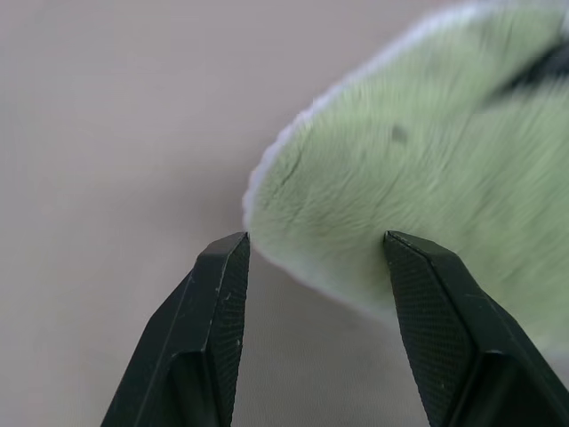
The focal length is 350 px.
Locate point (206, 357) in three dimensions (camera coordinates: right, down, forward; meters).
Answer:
(-0.013, 0.025, 0.060)

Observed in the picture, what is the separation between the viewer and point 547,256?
0.300 ft

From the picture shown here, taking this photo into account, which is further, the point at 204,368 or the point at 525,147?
the point at 525,147

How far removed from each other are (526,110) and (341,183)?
0.061m

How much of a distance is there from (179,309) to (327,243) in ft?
0.157

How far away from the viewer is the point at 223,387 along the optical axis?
0.067m

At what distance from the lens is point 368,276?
100mm

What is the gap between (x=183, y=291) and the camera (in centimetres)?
7.1

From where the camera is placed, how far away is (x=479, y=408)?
6.2cm

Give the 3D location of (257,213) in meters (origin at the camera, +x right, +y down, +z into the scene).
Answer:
(-0.008, 0.000, 0.106)

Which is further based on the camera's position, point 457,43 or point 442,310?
point 457,43

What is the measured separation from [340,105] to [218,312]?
0.075 meters

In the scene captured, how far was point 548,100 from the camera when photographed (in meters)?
0.103

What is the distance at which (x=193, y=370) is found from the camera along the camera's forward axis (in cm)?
6.1

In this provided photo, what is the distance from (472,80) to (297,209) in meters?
0.071

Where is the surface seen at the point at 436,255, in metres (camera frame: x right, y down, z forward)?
(0.034, 0.009, 0.077)

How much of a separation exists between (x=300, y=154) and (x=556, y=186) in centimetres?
7.1

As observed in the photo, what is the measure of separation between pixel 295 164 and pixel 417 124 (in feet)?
0.126

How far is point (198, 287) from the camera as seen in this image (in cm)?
7.1

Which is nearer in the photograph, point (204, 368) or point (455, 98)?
point (204, 368)

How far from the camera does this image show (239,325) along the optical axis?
3.24 inches
